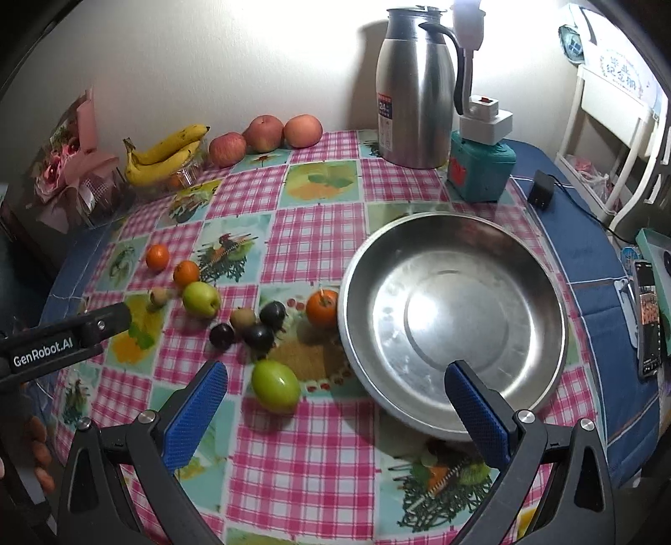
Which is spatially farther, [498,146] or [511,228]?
[511,228]

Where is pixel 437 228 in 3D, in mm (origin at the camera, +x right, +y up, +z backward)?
(118, 68, -272)

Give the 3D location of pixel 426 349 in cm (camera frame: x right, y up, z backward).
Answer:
(8.6, -5.6, -22.4)

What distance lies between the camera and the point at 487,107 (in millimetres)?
201

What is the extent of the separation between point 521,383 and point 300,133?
0.502m

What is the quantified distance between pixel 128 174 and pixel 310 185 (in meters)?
0.419

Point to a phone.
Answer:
(648, 319)

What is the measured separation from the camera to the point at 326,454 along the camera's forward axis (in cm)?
18.0

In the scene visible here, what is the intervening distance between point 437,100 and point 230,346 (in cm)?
41.8

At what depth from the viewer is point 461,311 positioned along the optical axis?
239 millimetres

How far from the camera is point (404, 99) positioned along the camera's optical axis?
28.3cm

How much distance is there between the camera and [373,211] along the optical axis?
0.325 metres

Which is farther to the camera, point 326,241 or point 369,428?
point 326,241

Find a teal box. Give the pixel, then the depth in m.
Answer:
[482,168], 0.262 m

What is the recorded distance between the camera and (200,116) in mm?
417

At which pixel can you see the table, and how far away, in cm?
(302,461), 17.8 cm

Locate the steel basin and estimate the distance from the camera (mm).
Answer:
(555, 295), 195 mm

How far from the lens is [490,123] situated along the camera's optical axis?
0.706ft

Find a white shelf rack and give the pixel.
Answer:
[611,105]

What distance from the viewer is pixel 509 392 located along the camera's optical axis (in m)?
0.183

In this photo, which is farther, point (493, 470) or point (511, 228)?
point (511, 228)

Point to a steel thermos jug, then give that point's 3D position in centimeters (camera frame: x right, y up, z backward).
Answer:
(413, 90), at (11.1, 27.7, -26.9)

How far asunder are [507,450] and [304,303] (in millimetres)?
231
